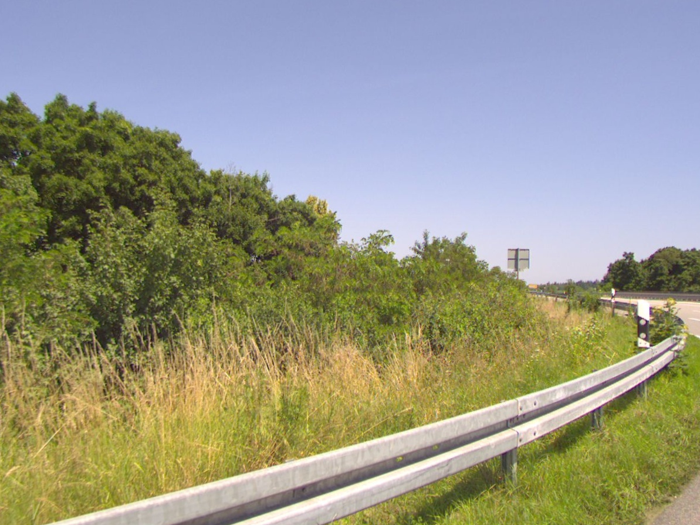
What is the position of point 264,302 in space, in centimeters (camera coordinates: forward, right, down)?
(918, -138, 63)

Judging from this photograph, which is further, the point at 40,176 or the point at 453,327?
the point at 40,176

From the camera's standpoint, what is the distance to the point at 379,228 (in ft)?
37.7

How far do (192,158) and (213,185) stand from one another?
336 cm

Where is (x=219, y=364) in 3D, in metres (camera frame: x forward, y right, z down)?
(6.59, -1.52, 1.13)

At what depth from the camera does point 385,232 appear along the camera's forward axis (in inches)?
458

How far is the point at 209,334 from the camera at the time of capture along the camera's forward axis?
332 inches

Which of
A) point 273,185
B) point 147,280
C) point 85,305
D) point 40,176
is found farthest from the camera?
point 273,185

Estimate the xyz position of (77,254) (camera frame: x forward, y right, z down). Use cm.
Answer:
(749, -364, -10)

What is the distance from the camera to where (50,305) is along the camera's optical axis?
689cm

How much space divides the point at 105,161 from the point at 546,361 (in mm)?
26417

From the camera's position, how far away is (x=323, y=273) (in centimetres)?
1002

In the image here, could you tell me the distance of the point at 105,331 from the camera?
8283 mm

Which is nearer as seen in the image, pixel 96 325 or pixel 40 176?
pixel 96 325

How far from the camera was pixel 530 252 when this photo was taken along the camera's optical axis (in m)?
52.6

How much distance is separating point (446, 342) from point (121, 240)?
5.89 m

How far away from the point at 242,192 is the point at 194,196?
27.2ft

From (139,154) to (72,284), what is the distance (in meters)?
25.9

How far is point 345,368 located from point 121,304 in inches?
128

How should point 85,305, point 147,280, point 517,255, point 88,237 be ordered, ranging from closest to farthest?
point 85,305
point 147,280
point 88,237
point 517,255

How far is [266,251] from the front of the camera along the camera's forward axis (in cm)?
1155

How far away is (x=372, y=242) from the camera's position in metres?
11.3
